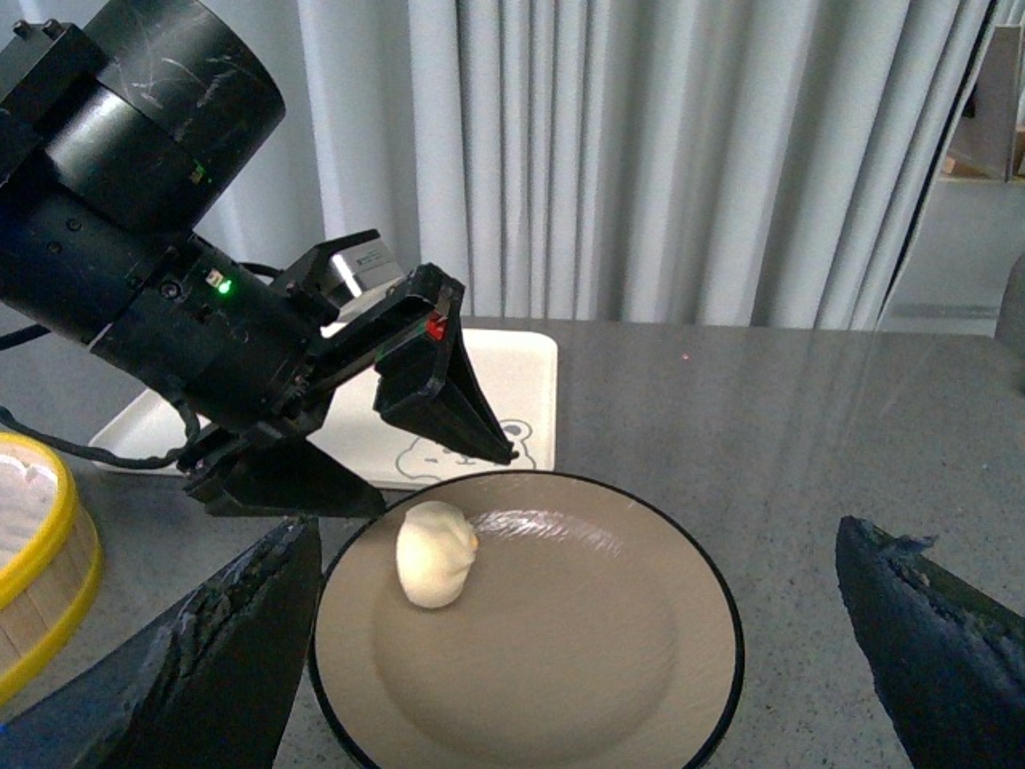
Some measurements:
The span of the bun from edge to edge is 4.4 centimetres.
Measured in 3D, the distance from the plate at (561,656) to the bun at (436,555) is 8.7 centimetres.
